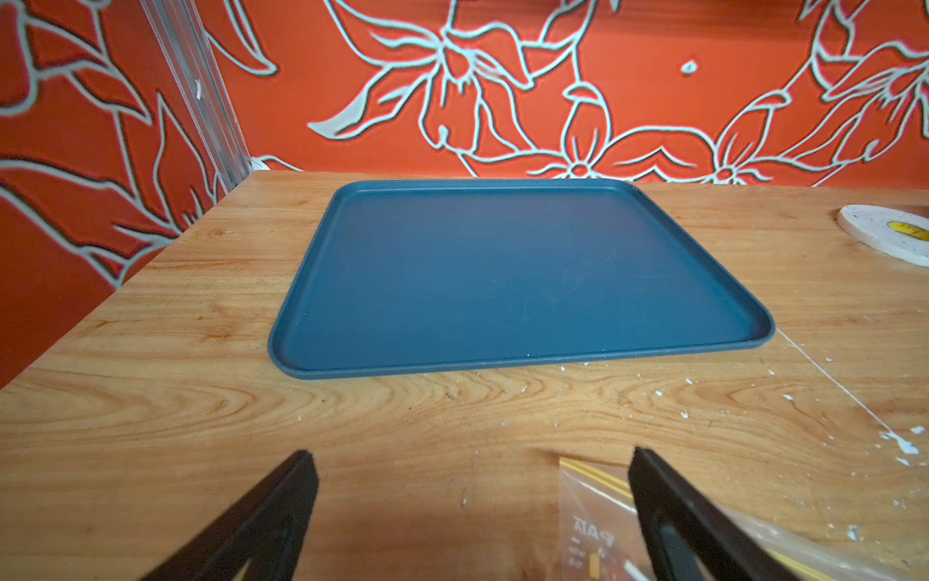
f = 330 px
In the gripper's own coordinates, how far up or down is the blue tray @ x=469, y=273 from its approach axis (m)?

0.043m down.

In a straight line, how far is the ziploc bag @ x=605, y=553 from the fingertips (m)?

0.111m.

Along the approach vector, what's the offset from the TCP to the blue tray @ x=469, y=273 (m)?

0.212m.

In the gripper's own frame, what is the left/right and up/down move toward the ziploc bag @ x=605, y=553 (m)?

0.064m to the right / 0.089m down.

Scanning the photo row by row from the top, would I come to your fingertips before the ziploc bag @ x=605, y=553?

Yes.

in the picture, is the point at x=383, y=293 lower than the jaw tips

No.

